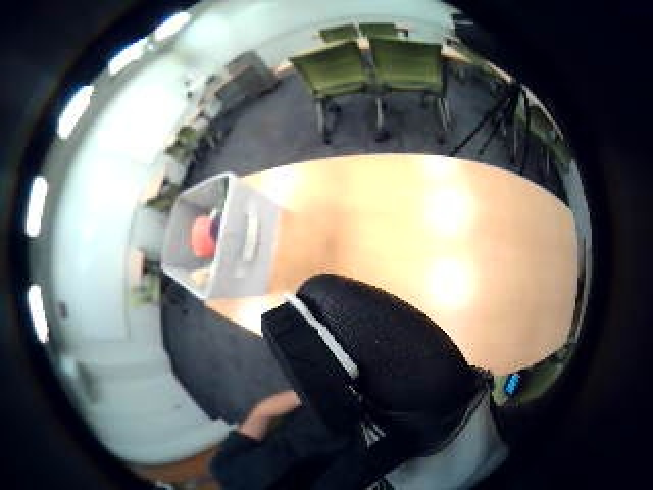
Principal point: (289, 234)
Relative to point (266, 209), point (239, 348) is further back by 86 cm.
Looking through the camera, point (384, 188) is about 28 cm away.
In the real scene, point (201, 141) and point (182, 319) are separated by 296 cm, point to point.
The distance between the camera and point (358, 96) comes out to 120 cm.
